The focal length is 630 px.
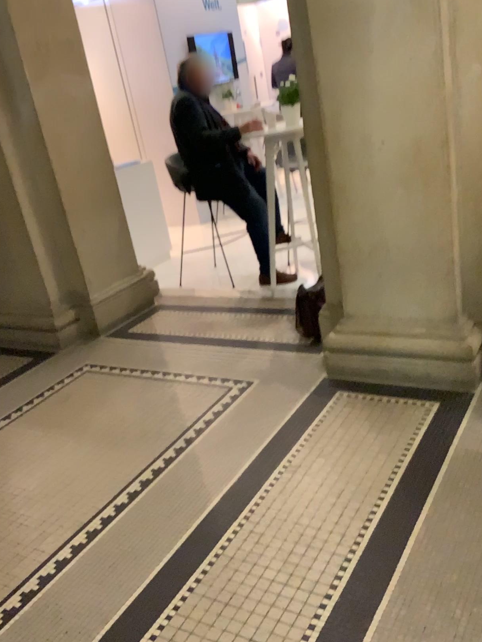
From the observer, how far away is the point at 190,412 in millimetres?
3084

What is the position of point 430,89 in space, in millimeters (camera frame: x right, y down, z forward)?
(754, -919, 2535)

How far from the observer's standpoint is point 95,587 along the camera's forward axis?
2084 mm

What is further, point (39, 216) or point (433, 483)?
point (39, 216)

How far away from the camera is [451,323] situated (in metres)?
2.86

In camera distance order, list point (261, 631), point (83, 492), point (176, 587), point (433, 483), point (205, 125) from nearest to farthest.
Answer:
point (261, 631) < point (176, 587) < point (433, 483) < point (83, 492) < point (205, 125)

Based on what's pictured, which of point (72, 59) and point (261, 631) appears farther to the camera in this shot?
point (72, 59)

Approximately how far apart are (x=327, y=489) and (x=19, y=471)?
1419 mm

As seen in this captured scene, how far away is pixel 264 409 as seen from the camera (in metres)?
2.99

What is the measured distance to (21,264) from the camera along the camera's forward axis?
422 cm

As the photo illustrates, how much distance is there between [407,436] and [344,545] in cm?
67

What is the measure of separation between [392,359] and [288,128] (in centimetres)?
182

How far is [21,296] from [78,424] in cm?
148

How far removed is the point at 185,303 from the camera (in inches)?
182

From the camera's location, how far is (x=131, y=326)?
4420mm

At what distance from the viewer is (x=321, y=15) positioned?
8.83 feet

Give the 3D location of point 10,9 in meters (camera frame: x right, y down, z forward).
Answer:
(-1.33, -1.79, 3.69)

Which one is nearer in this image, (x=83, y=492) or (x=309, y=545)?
(x=309, y=545)

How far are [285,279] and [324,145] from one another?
1.71 meters

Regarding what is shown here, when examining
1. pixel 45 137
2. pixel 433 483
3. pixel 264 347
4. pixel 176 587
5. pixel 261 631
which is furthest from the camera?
pixel 45 137

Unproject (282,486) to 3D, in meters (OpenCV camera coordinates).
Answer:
(0.16, 0.63, 2.41)

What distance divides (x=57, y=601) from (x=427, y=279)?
197 cm

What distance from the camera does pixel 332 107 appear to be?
2748 mm
